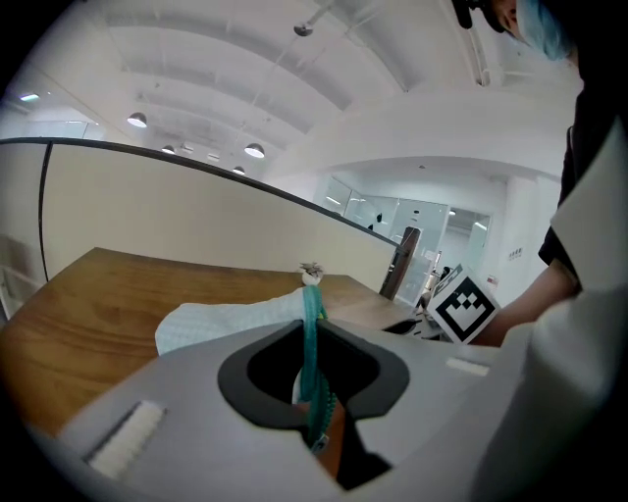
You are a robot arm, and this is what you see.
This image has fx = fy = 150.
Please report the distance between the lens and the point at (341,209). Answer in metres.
4.16

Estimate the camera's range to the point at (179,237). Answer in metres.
0.32

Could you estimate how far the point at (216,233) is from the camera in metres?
0.38

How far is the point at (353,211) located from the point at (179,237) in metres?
4.55

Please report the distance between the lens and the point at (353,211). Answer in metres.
4.39

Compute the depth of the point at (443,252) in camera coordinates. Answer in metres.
2.63

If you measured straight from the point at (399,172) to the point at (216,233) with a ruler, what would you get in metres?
4.02

